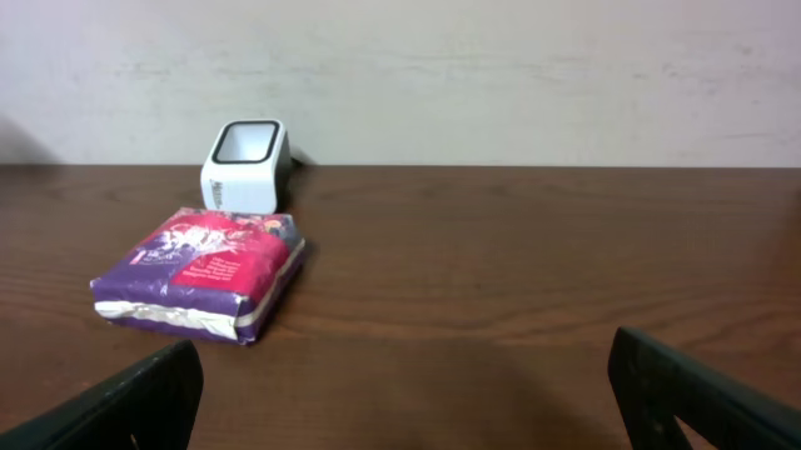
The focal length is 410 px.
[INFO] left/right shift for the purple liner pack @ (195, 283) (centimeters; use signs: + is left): 14.9
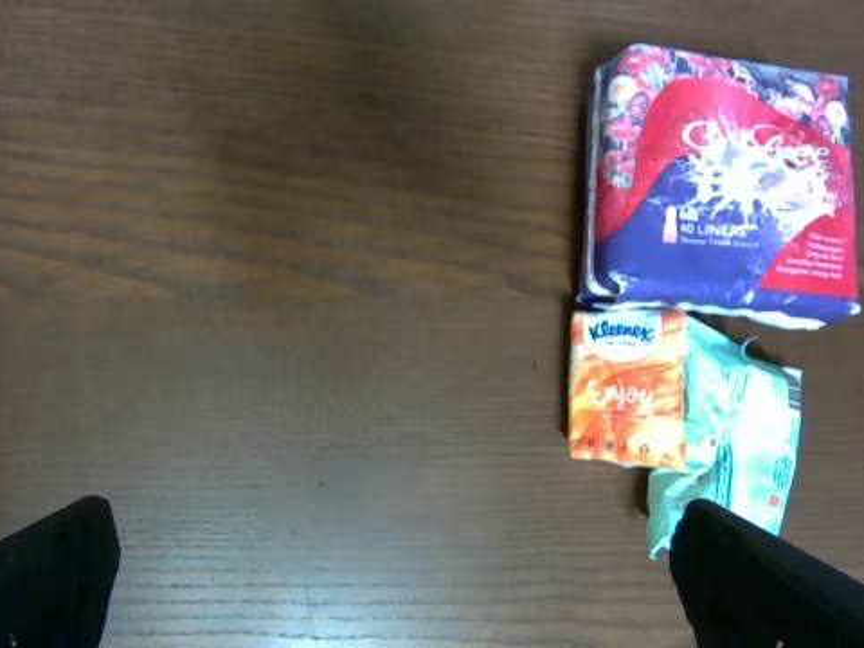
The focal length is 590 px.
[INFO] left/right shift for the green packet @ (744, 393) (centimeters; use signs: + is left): -17.4
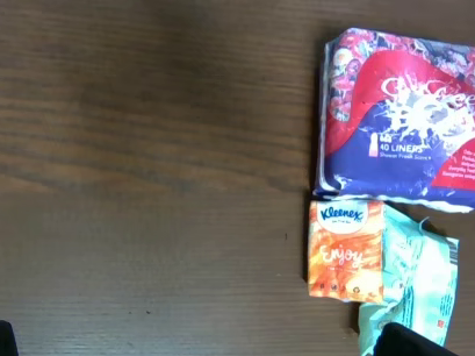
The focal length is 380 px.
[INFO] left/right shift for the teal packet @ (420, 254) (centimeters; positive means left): -17.4
